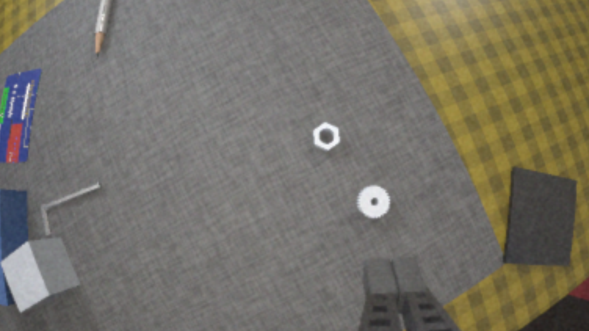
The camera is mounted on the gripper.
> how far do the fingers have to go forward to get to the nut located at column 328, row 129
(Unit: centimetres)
~12 centimetres.
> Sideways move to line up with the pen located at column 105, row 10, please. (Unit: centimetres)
Left by 21 centimetres.
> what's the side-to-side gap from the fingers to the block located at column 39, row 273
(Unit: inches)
Left by 9 inches.
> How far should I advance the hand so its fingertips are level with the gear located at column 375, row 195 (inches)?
~4 inches.
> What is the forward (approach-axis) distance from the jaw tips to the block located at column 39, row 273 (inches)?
~1 inch.
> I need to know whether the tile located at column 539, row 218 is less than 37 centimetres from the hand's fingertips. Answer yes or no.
Yes.
